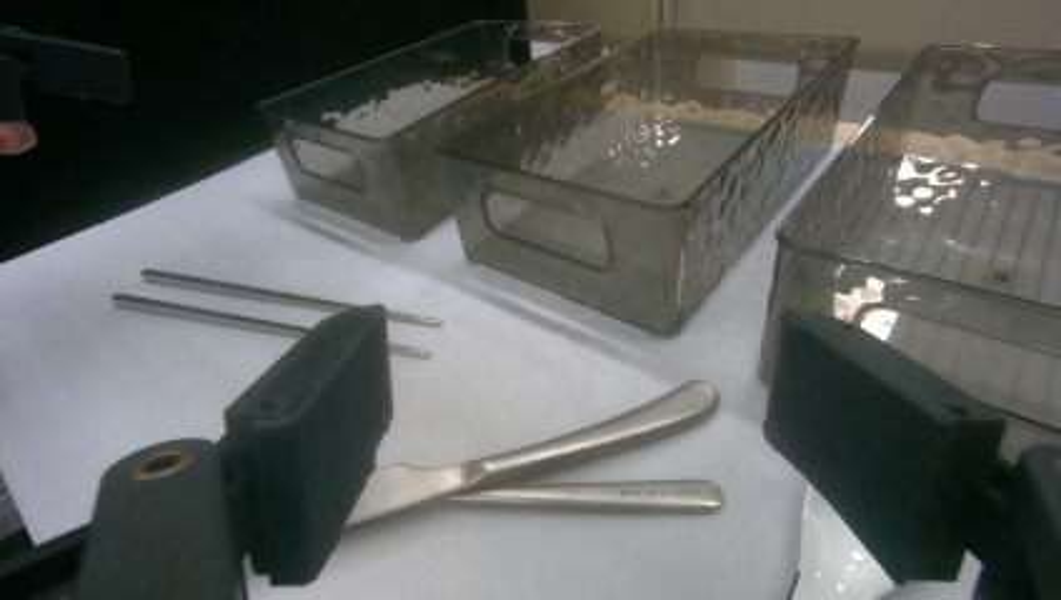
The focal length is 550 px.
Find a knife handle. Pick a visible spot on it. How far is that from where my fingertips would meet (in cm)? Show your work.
Where the fingertips would meet: at (572, 332), depth: about 11.2 cm
Knife handle: at (679, 408), depth: about 23.9 cm
Forward = object depth - fingertip depth = 23.9 - 11.2 = 12.7 cm
Right of the fingertips: about 5.7 cm
Down from the fingertips: about 4.1 cm
Distance = sqrt(forward^2 + right^2 + down^2) = sqrt(12.7^2 + 5.7^2 + 4.1^2) = 14.5 cm
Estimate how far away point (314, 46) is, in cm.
60.3
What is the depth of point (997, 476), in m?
0.061
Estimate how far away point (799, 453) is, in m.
0.086
